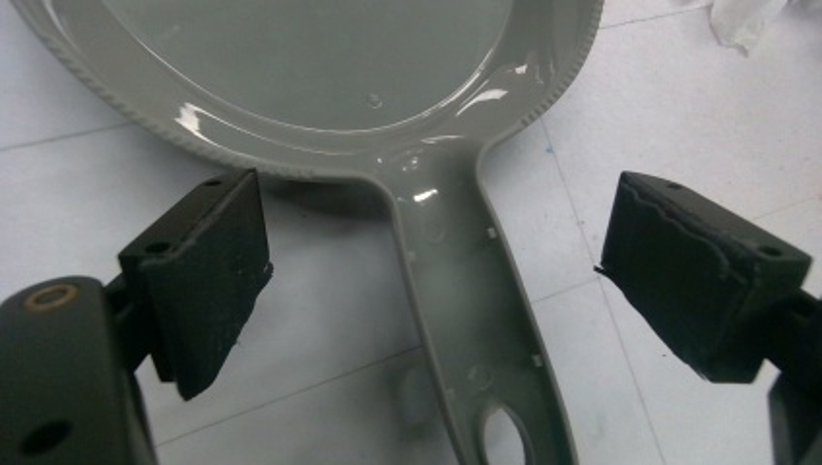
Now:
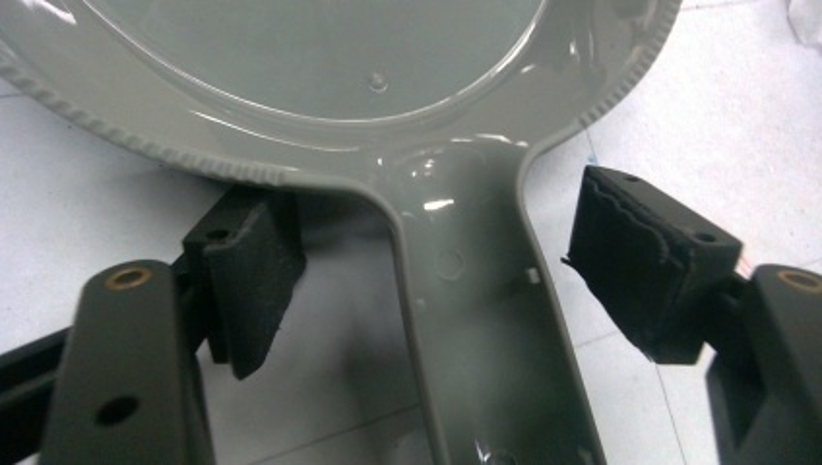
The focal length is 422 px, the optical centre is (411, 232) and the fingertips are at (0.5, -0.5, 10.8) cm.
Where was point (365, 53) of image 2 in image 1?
[361, 75]
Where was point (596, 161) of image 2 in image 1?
[552, 152]
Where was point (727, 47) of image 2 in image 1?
[659, 52]
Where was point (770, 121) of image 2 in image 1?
[699, 110]
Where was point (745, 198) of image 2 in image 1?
[680, 174]
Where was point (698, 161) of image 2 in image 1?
[639, 147]
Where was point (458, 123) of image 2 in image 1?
[438, 126]
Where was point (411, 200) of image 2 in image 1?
[404, 187]
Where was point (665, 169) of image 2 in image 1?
[611, 154]
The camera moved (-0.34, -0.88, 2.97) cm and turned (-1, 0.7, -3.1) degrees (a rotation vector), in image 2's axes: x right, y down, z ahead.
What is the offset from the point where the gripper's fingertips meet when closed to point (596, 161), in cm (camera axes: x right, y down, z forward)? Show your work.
Same point in image 1: (552, 152)
Lens distortion: small
Corrected for the turn = (552, 152) rotated by (1, -0.7, 3.1) degrees = (551, 152)
Shift in x = 551 - 596 = -45 px
Pixels from centre = 551 - 411 = 140 px
Depth = (focal length × move right - pixels from centre × move ahead) / shift = (422 × (-0.34) - 140 × 2.97) / (-45) = (-143.48 - 415.8) / (-45) = -559.28 / (-45) = 12.4 cm
Right of the camera = (x - centre x) × depth / focal length = (596 - 411) × 12.4 / 422 = 5.4 cm
Down from the camera = (y - centre y) × depth / focal length = (161 - 232) × 12.4 / 422 = -2.1 cm
Offset = (right, down, depth) - fingertips = (5.4, -2.1, 12.4) - (0.5, -0.5, 10.8) = (4.9, -1.6, 1.6) cm
If I closed now, would that point be between the fingertips? no
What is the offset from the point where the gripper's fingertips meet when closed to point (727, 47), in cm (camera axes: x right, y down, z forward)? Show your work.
Same point in image 1: (659, 52)
Lens distortion: small
Corrected for the turn = (659, 52) rotated by (1, -0.7, 3.1) degrees = (663, 58)
Shift in x = 663 - 727 = -64 px
Pixels from centre = 663 - 411 = 252 px
Depth = (focal length × move right - pixels from centre × move ahead) / shift = (422 × (-0.34) - 252 × 2.97) / (-64) = (-143.48 - 748.44) / (-64) = -891.92 / (-64) = 13.9 cm
Right of the camera = (x - centre x) × depth / focal length = (727 - 411) × 13.9 / 422 = 10.4 cm
Down from the camera = (y - centre y) × depth / focal length = (47 - 232) × 13.9 / 422 = -6.1 cm
Offset = (right, down, depth) - fingertips = (10.4, -6.1, 13.9) - (0.5, -0.5, 10.8) = (9.9, -5.6, 3.1) cm
If I closed now, would that point be between the fingertips? no
